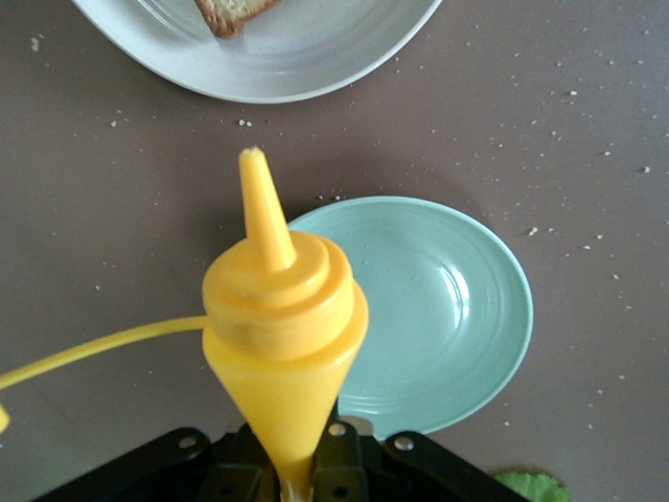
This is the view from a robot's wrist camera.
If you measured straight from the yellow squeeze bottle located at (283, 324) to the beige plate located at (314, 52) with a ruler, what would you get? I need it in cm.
16.2

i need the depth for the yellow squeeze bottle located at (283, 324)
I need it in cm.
8.7

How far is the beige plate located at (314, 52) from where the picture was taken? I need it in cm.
20.1

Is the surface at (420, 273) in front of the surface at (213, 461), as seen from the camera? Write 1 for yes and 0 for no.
0

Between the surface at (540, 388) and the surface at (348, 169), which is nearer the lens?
surface at (348, 169)

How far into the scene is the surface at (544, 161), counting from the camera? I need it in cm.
23.7

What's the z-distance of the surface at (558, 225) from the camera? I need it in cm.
25.6

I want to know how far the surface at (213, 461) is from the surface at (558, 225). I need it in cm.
24.1

